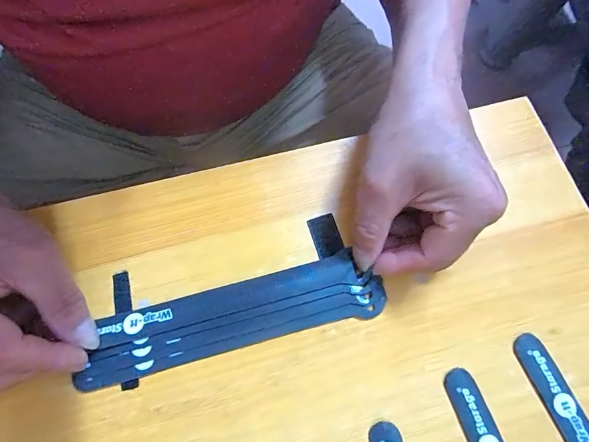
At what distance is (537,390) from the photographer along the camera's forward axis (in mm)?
246

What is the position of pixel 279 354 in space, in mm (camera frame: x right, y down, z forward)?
(-10, 85, 245)

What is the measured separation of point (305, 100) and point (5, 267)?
0.954 ft

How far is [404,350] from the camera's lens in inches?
9.85

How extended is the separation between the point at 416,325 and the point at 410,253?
0.189 feet

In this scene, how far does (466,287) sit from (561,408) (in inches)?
3.29

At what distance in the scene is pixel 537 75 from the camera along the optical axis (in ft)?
2.535

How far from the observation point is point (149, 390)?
23.4 cm

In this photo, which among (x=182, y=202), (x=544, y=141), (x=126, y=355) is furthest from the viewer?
(x=544, y=141)

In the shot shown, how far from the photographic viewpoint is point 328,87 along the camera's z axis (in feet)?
1.226

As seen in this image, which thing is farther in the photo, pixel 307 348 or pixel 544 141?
pixel 544 141

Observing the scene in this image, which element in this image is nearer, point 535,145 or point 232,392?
point 232,392

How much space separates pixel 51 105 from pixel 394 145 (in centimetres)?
33.3

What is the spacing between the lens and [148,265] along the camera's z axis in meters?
0.254

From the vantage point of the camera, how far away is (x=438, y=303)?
0.263m

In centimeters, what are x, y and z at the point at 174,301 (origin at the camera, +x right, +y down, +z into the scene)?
(-7.8, 5.2, 24.5)

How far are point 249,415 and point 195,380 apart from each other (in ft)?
0.128

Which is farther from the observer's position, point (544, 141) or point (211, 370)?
point (544, 141)

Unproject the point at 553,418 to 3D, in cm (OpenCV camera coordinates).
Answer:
(15.6, 11.8, 24.2)

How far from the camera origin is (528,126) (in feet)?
1.009

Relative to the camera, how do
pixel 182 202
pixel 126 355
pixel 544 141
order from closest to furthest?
pixel 126 355 → pixel 182 202 → pixel 544 141

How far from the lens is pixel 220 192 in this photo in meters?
0.274

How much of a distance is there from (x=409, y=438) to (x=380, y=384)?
32 mm
